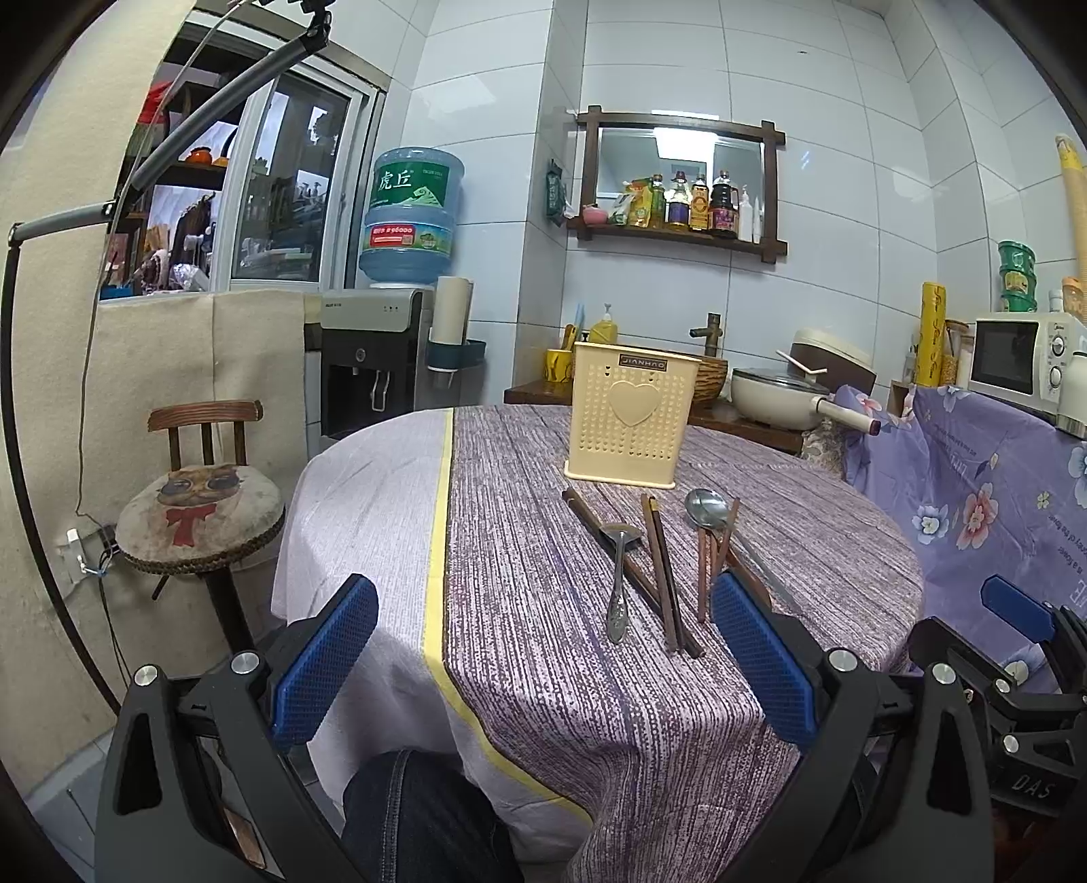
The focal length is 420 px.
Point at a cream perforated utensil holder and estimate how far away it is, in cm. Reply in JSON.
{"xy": [632, 397], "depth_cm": 44.7}
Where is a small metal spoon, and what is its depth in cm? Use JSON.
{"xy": [620, 534], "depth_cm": 33.0}
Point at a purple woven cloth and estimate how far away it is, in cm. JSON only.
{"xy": [658, 743], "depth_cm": 16.3}
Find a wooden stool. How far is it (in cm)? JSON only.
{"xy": [198, 519], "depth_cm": 44.6}
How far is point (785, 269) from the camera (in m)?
1.171
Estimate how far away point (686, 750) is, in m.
0.165
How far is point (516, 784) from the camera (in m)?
0.206
